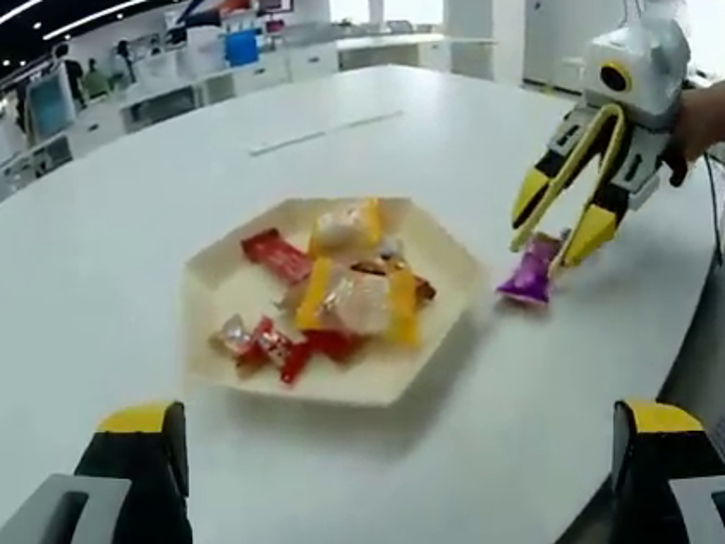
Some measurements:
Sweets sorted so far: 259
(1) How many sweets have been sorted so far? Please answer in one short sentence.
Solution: So far, 259 sweets have been sorted.
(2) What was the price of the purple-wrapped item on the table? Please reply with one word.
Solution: Unknown
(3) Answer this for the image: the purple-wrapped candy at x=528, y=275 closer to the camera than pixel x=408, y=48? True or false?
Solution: true
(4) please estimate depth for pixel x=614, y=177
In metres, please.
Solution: 0.21
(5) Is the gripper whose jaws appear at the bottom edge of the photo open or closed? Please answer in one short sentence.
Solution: The gripper is open.
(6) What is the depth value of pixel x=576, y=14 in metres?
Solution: 3.15
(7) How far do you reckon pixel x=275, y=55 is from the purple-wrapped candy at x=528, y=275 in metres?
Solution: 2.52
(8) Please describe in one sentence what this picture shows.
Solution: A cream hexagonal tray of wrapped sweets rests on a white table while a yellow-tipped gripper on the right reaches for a purple-wrapped item.
